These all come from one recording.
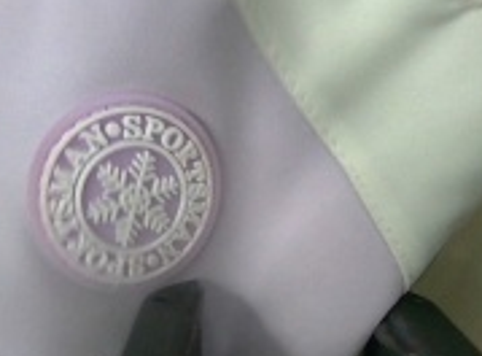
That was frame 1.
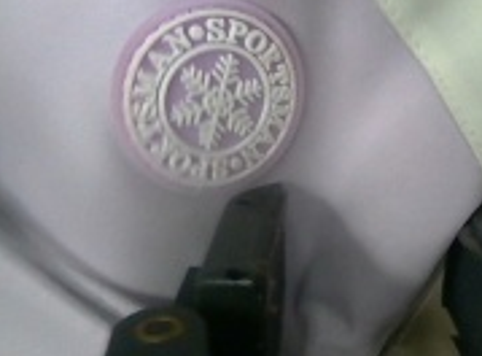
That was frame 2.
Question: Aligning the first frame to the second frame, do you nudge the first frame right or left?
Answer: right

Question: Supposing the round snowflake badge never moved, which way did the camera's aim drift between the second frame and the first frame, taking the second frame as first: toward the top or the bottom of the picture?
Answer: the top

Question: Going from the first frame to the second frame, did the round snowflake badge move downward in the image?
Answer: no

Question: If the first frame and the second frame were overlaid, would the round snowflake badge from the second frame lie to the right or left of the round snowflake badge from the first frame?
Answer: right

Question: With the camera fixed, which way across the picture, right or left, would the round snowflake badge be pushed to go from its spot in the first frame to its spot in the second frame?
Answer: right

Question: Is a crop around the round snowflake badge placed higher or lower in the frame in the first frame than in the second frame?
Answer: lower

